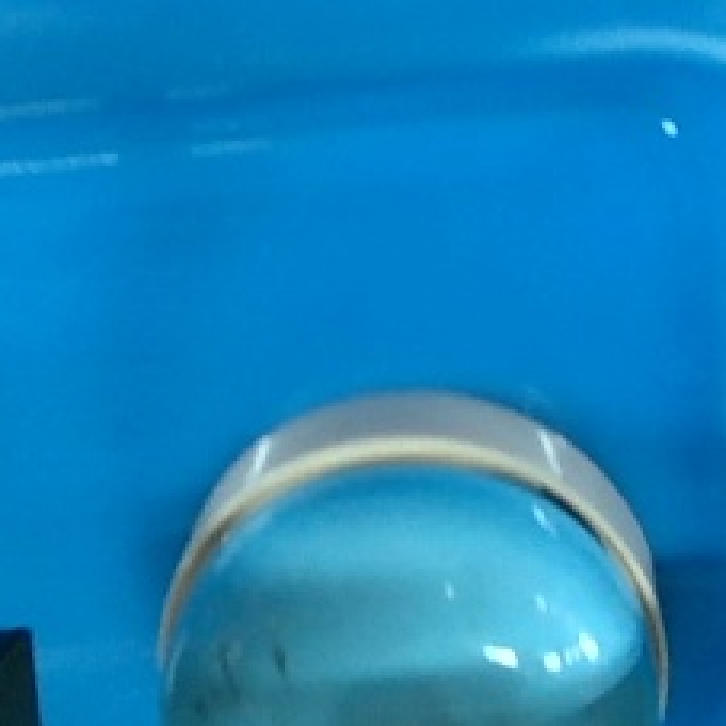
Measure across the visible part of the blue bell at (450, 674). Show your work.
Actual span ~ 5.7 cm
Edges: (161, 674), (666, 674)
Apparent span = 666 - 161 = 505 px
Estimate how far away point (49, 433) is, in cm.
16.0
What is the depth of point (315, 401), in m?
0.158
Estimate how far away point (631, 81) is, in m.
0.139
